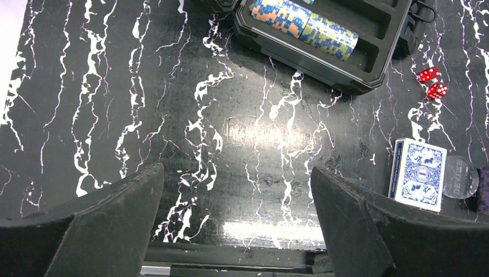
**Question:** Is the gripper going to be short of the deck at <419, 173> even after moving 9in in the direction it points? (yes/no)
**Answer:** no

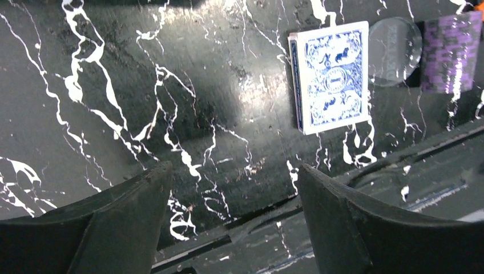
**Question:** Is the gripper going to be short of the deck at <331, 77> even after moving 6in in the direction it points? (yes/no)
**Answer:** no

